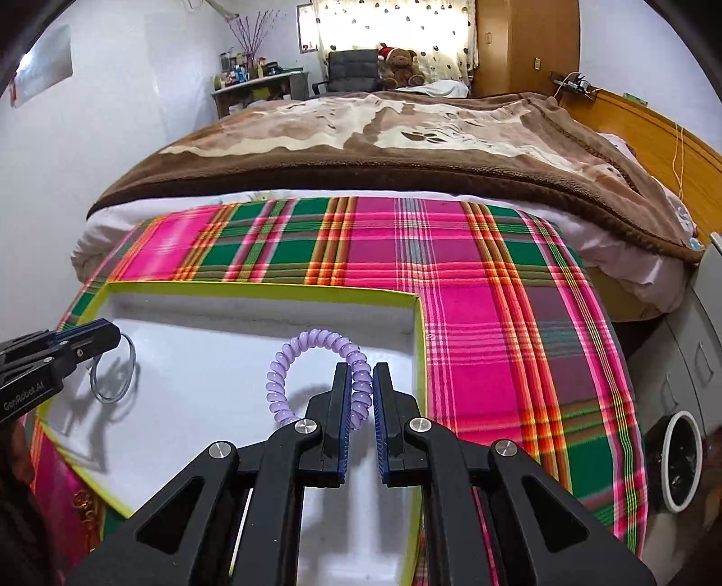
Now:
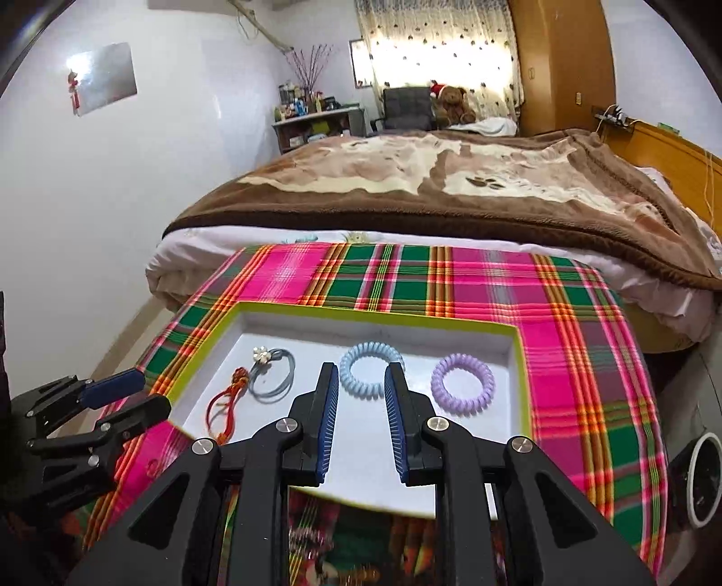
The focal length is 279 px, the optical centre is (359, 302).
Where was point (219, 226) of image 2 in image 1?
[134, 201]
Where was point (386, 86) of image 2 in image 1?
[332, 49]
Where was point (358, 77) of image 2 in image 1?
[303, 42]
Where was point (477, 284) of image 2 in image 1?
[382, 238]
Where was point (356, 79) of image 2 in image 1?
[301, 43]
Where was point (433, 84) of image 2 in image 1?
[382, 46]
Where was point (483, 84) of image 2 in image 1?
[435, 48]
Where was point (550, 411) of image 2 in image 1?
[478, 422]
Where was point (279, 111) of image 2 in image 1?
[219, 79]
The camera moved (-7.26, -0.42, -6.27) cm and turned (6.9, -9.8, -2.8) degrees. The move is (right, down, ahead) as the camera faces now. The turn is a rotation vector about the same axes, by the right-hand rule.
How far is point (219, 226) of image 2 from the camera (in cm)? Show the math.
Same point in image 1: (134, 201)
Lens distortion: too large to triangulate
Depth by eye ≈ 62.2 cm
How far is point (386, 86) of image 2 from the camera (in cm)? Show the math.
Same point in image 1: (332, 49)
Lens distortion: too large to triangulate
Depth by eye ≈ 196.1 cm
